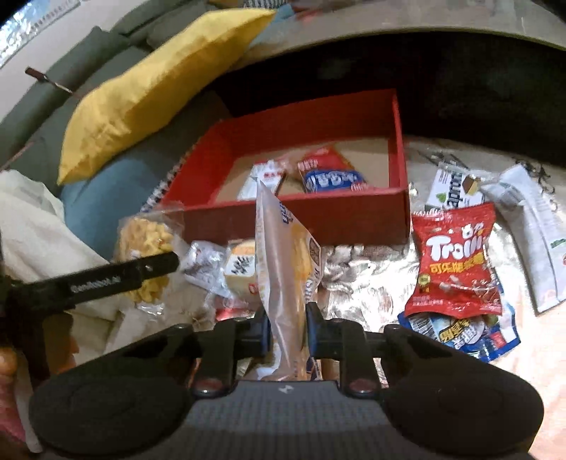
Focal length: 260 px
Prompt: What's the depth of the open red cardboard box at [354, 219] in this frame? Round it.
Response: 9 inches

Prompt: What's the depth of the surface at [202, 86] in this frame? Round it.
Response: 13 inches

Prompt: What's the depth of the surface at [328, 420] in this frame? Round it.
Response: 2 inches

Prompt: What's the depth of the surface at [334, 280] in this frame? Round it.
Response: 9 inches

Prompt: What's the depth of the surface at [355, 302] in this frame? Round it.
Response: 9 inches

